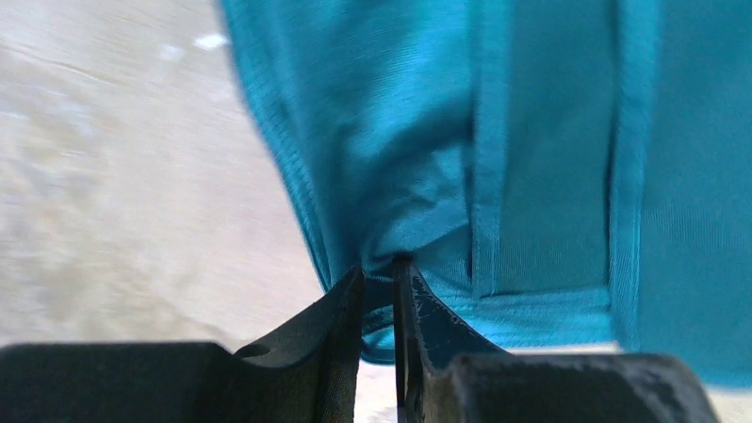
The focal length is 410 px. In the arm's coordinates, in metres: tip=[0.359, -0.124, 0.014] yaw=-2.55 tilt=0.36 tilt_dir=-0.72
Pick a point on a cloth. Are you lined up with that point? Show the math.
Cloth: pixel (528, 125)
Where the gripper would land: (384, 269)
Gap right in the picture: about 0.044 m
Gap up in the picture: about 0.056 m
Picture right, in the arm's axes = (cos(yaw), sin(yaw)) = (cos(-2.55), sin(-2.55)) = (-0.830, -0.558)
Picture up, in the arm's axes = (-sin(yaw), cos(yaw)) = (0.558, -0.830)
Move = gap right * picture right + gap up * picture up = 0.044 * (-0.830, -0.558) + 0.056 * (0.558, -0.830) = (-0.005, -0.071) m
Goal = tip + move = (0.359, -0.124) + (-0.005, -0.071) = (0.354, -0.195) m
Length of the move = sqrt((-0.005)^2 + (-0.071)^2) = 0.071 m
Lined up (within 0.02 m)? 0.071 >= 0.02, so no
